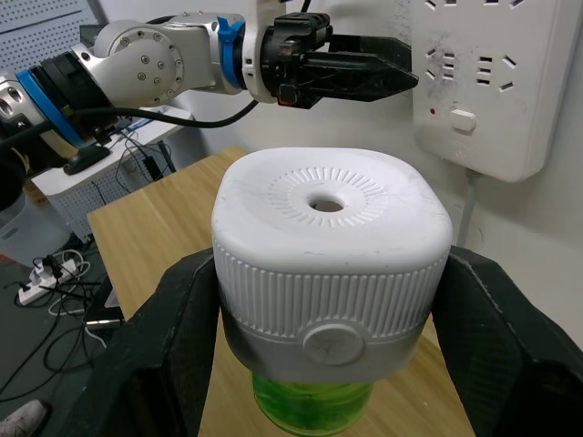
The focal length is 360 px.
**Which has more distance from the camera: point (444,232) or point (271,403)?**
point (271,403)

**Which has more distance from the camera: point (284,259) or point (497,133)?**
point (497,133)

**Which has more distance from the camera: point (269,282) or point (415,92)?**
point (415,92)

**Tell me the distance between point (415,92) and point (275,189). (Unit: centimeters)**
19.1

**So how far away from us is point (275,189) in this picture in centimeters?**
9.2

